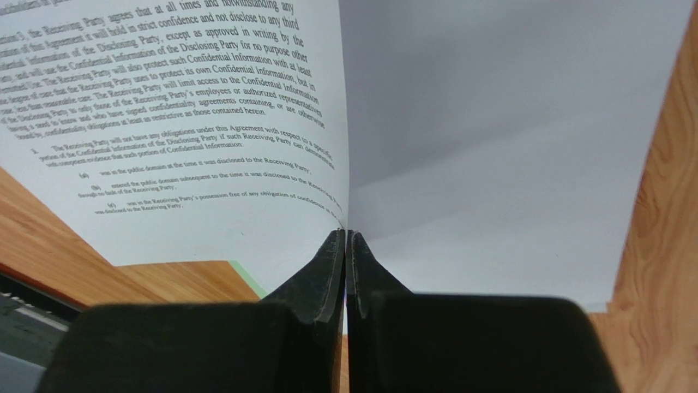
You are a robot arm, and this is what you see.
How far does the camera sit from the sheet seen at x=188, y=123?
A) 0.152 m
B) 0.095 m
C) 0.060 m
Answer: A) 0.152 m
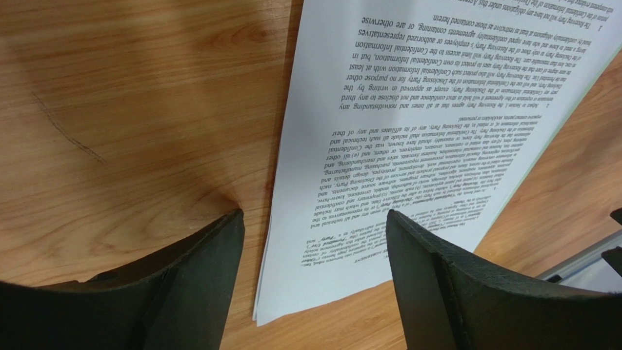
How far does the camera sit from the surface at x=67, y=250?
A) 0.124 m
B) 0.043 m
C) 0.061 m
D) 0.087 m
Answer: A) 0.124 m
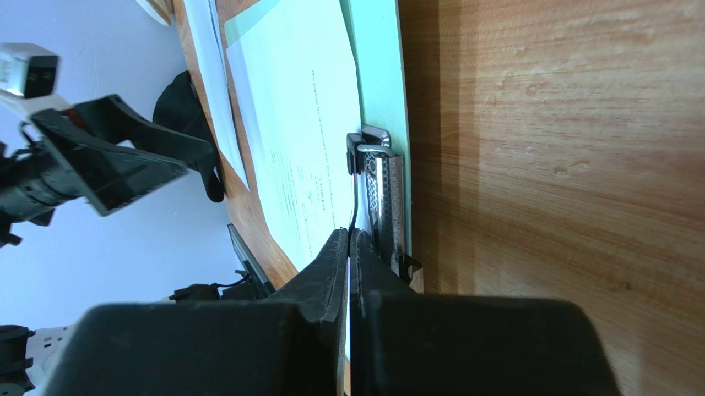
How far does the camera sit from the metal clip seen at x=385, y=198?
A) 0.119 m
B) 0.214 m
Answer: A) 0.119 m
